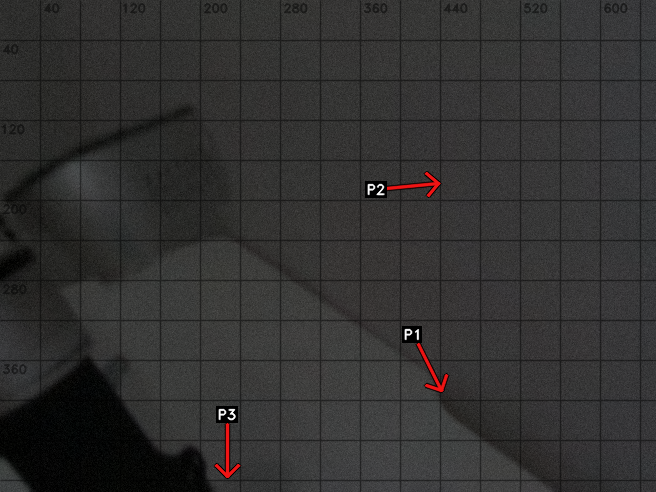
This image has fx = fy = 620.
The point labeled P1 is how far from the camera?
That's 53.7 centimetres.
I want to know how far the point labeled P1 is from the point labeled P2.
The distance is about 18.8 centimetres.
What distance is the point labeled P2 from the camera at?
About 46.2 centimetres.
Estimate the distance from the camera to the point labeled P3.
About 44.9 centimetres.
